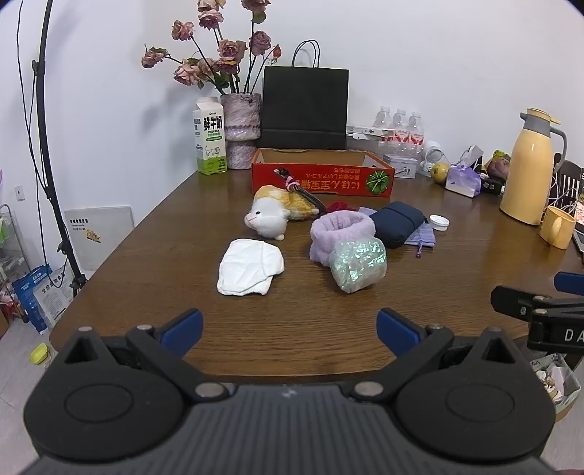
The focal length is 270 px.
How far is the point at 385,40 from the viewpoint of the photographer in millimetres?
701

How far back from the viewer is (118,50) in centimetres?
67.3

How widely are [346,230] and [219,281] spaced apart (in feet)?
0.543

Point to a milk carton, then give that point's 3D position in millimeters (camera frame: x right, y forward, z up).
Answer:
(210, 141), at (-231, 727, 295)

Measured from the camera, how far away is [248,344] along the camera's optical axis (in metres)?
0.235

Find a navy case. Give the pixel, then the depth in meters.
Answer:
[396,223], 0.401 meters

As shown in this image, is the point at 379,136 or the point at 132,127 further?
the point at 132,127

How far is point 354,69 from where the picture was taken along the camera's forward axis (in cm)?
76.3

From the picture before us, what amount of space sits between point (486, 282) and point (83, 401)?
43.0 centimetres

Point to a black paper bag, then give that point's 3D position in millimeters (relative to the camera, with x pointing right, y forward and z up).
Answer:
(305, 108), at (45, 733, 397)

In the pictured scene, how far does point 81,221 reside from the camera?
3.245 feet

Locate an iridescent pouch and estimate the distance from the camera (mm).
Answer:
[358,265], 281 mm

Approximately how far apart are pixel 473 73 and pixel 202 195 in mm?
1078

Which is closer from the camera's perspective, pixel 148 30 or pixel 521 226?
pixel 521 226

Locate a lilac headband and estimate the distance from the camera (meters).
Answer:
(341, 234), 0.328 meters

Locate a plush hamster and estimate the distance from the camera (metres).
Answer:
[274,211], 0.400 metres

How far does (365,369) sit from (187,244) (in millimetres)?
308

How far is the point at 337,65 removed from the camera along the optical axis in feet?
2.485

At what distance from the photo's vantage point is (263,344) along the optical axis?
9.33 inches

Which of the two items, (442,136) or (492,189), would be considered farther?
(442,136)

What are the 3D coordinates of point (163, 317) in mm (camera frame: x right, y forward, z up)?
(-134, 258, -79)

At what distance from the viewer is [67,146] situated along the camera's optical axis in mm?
829

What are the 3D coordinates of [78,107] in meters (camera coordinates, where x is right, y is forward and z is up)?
(-0.872, 0.758, 0.555)
